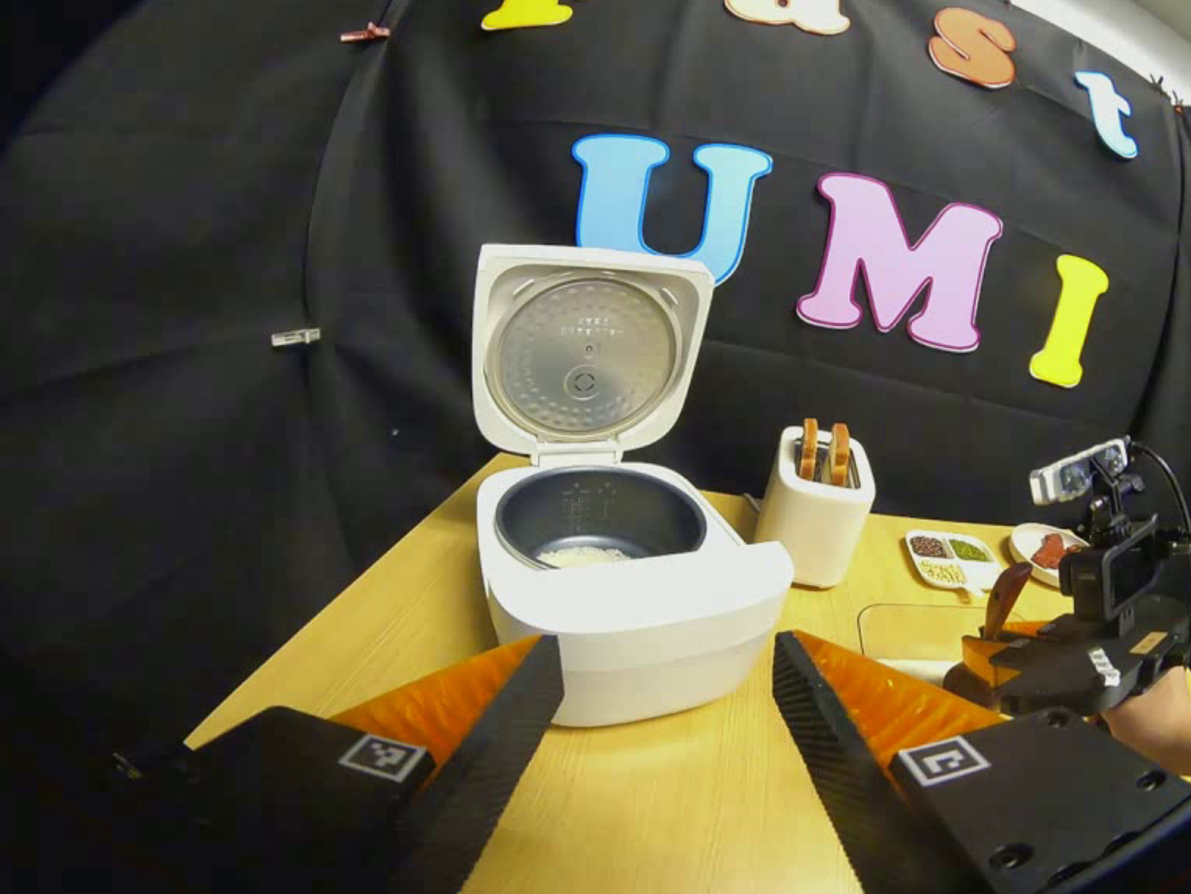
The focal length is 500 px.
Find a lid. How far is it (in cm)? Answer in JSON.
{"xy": [588, 314], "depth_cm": 46.1}
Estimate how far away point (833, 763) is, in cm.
8.1
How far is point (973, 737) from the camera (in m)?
0.066
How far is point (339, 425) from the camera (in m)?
0.834
